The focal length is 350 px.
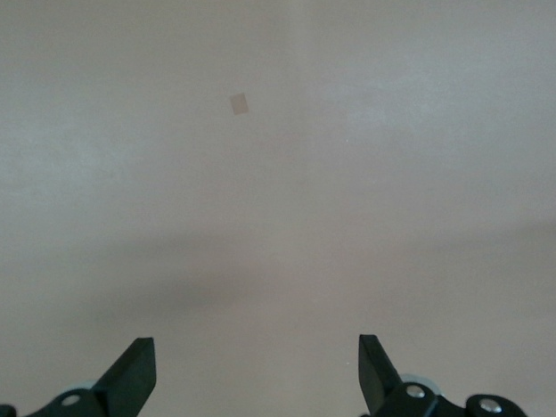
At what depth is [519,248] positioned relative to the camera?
22.08 inches

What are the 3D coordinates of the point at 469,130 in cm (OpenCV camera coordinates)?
(30.0, -12.2, 53.6)

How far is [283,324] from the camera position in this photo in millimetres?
585

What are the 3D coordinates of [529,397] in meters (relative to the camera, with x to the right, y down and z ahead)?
(0.445, 0.335, 0.598)

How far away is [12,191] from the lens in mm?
556

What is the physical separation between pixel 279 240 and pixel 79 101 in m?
0.38

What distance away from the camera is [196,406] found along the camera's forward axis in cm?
60.8

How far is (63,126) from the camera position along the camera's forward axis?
54.2 cm

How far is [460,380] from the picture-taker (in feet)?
1.95

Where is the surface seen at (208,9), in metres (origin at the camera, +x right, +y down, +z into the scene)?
(-0.103, -0.297, 0.516)

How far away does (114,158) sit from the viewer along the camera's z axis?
0.55m

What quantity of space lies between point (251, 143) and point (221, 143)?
4.8 cm

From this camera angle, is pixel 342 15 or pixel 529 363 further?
pixel 529 363

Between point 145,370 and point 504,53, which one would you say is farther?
point 504,53

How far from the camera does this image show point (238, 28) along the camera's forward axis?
20.44 inches

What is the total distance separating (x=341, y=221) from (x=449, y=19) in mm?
344

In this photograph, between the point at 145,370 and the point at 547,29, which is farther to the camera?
the point at 547,29

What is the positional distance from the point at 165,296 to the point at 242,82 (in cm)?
37.0

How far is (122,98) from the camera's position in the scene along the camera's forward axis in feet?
1.76

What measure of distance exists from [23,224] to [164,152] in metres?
0.26

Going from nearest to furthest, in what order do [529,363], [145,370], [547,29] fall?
[145,370] → [547,29] → [529,363]

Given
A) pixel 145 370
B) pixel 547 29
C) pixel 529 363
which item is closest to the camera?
pixel 145 370

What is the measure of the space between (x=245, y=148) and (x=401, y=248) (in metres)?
0.30
